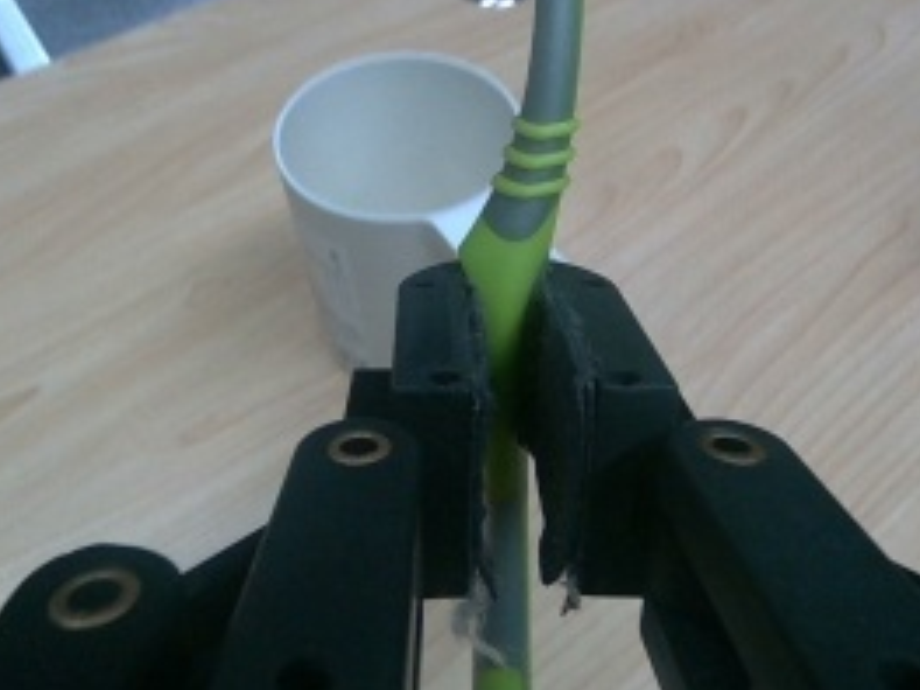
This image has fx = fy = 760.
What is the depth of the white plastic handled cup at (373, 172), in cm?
24.6
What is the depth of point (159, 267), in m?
0.322
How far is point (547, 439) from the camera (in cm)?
9.2
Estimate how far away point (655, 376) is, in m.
0.081
